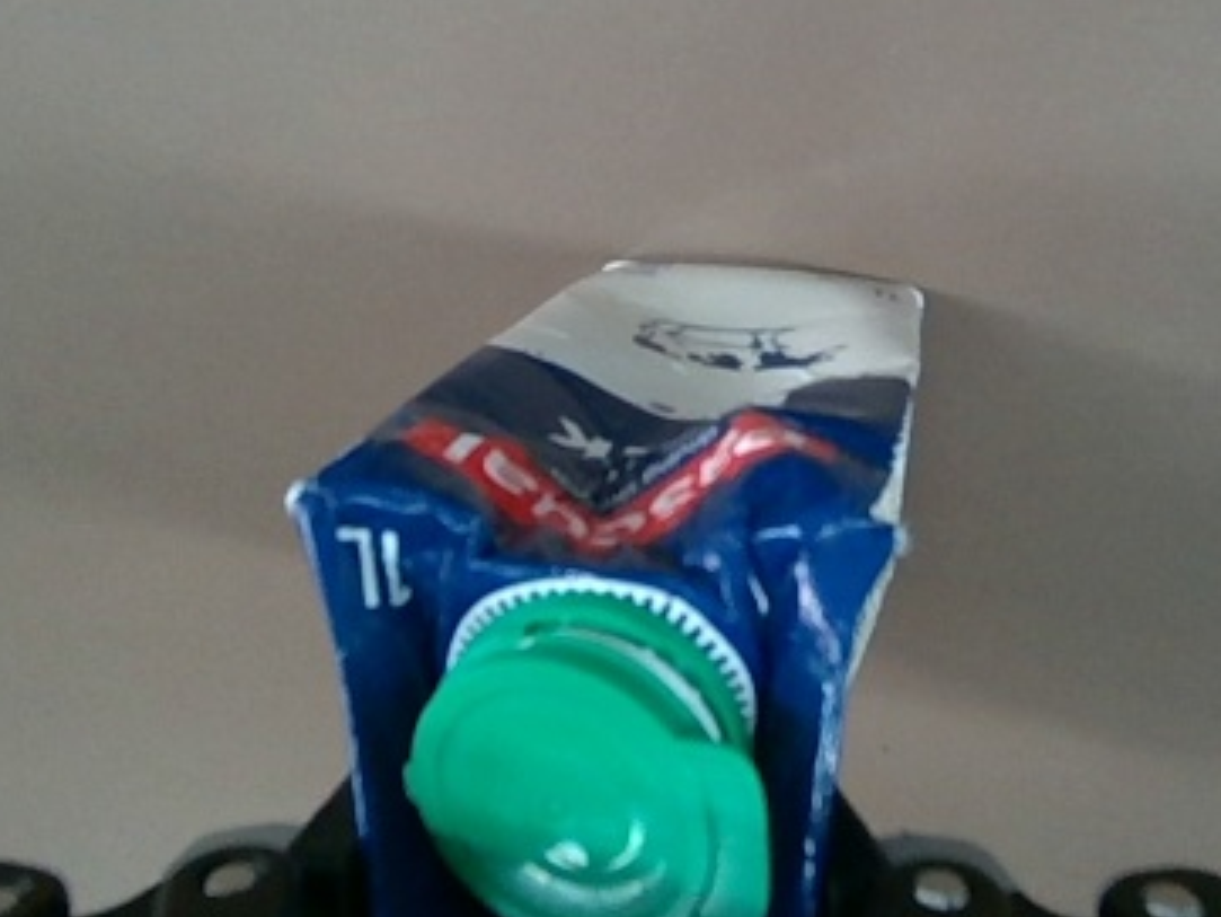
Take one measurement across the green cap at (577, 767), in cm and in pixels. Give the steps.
True span ≈ 3.0 cm
Edge pixels: (407, 787), (750, 747)
Span in the image = √((750 - 407)² + (787 - 747)²) = 345 px
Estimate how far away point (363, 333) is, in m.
0.324
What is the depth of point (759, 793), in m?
0.104
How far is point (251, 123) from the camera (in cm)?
31.4
